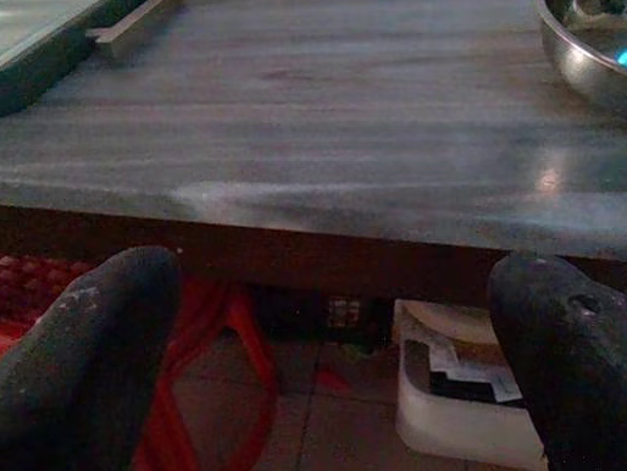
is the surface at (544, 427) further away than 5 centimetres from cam yes
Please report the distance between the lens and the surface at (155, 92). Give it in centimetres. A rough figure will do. ~26 centimetres
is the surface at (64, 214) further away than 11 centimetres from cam yes
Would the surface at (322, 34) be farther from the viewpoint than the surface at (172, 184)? yes
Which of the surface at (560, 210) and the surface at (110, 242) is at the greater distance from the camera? the surface at (110, 242)
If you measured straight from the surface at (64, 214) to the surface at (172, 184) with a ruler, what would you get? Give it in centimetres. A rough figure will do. ~6 centimetres
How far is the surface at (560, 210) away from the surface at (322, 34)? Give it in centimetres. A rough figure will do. ~20 centimetres
